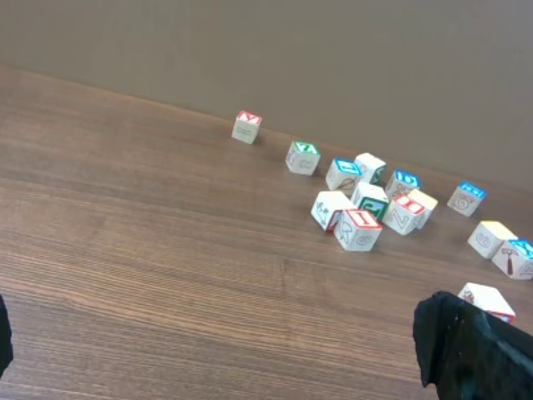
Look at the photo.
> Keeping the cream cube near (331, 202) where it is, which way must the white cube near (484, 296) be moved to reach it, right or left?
left
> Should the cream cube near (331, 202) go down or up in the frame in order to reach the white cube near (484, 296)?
down
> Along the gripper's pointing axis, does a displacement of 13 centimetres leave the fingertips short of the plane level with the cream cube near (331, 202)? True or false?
true
